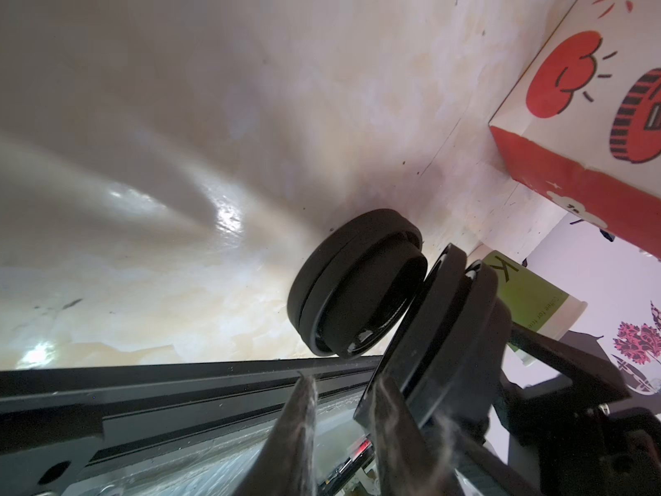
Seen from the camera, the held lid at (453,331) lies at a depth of 9 cm.
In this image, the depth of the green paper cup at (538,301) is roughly 28 cm.
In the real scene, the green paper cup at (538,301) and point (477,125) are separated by 21 cm, point to point.
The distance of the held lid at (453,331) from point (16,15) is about 12 cm.
